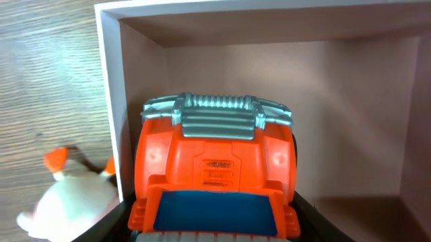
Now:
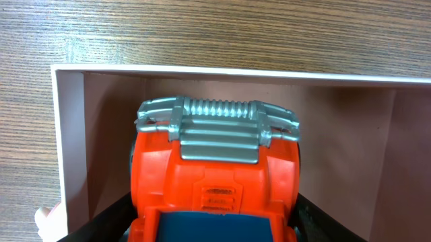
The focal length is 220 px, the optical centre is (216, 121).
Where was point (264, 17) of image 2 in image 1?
out of view
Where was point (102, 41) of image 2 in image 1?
[38, 36]
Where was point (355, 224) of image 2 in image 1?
[328, 160]
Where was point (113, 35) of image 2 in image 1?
[46, 27]
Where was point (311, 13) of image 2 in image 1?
out of view
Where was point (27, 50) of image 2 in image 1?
out of view
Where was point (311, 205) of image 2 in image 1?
on the gripper
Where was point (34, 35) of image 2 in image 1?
out of view
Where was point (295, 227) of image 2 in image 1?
on the gripper
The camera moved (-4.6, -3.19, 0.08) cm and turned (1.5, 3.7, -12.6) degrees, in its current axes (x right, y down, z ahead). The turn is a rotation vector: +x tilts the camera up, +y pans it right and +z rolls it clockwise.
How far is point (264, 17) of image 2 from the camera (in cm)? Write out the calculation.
Same point in image 1: out of view, so can't triangulate
Estimated depth: about 15.5 cm
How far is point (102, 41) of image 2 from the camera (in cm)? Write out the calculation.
Same point in image 1: (38, 36)
Lens distortion: small
Corrected for the turn = (38, 36) rotated by (-1.5, -3.7, 12.6) degrees = (39, -2)
Parallax in x = 39 - 102 = -63 px
Pixels from centre = 39 - 216 = -177 px
Depth = (focal length * move right - pixels from centre * move ahead) / parallax = (220 * (-4.6) - (-177) * 0.08) / (-63) = (-1012 - (-14.16)) / (-63) = -997.84 / (-63) = 15.8 cm
